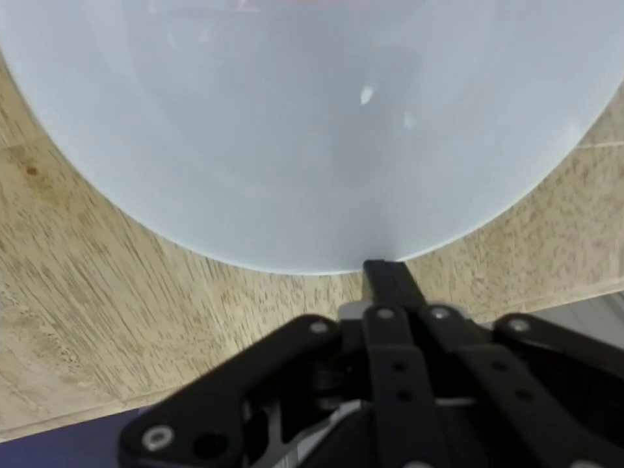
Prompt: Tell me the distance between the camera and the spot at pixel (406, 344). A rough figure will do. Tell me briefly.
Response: The spot at pixel (406, 344) sits 0.11m from the camera.

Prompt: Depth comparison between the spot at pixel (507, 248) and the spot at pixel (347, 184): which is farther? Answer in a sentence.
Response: Looking at the spot at pixel (507, 248) and the spot at pixel (347, 184), the one further back is the spot at pixel (507, 248).

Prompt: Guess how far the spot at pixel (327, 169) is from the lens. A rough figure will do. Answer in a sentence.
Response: The range from the camera to the spot at pixel (327, 169) is 0.16m.

